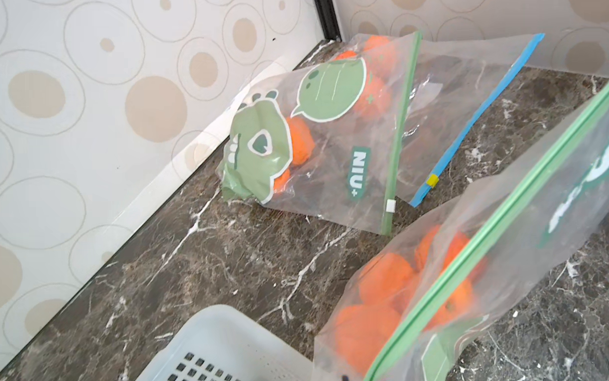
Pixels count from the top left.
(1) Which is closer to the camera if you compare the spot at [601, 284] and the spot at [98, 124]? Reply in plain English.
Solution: The spot at [601, 284] is in front.
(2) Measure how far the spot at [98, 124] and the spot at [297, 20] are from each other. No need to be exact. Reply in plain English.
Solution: I'd say 45 cm.
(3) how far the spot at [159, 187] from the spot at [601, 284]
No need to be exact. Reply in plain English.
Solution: Straight line: 68 cm.
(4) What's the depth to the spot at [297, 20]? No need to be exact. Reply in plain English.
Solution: Maybe 79 cm.
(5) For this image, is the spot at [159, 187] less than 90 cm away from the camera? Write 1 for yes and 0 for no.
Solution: 1
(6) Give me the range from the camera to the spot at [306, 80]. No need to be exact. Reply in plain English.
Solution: Depth: 50 cm.
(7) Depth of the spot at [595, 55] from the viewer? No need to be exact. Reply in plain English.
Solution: I'd say 50 cm.
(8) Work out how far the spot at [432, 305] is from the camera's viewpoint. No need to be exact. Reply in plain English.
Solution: It's about 9 cm away.
